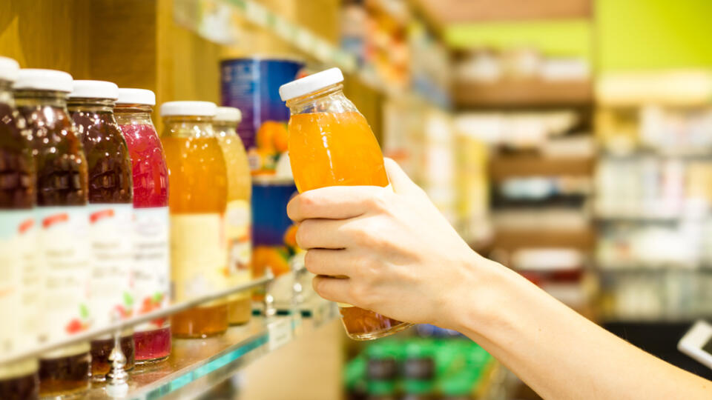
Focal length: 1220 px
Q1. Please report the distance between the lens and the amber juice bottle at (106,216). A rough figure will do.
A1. Relative to the camera, the amber juice bottle at (106,216) sits at a depth of 694 millimetres.

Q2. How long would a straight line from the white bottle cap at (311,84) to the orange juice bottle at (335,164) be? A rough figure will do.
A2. The distance of the white bottle cap at (311,84) from the orange juice bottle at (335,164) is about 55 millimetres.

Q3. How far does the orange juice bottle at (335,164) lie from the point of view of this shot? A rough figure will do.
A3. In camera coordinates, the orange juice bottle at (335,164) has a depth of 796 millimetres.

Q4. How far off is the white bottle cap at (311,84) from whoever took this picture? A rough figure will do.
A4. The depth of the white bottle cap at (311,84) is 786 millimetres.

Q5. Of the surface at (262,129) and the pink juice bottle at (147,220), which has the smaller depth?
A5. From the camera's viewpoint, the closer of the surface at (262,129) and the pink juice bottle at (147,220) is the pink juice bottle at (147,220).

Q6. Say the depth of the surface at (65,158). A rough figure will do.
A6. The estimated depth of the surface at (65,158) from the camera is 662 millimetres.

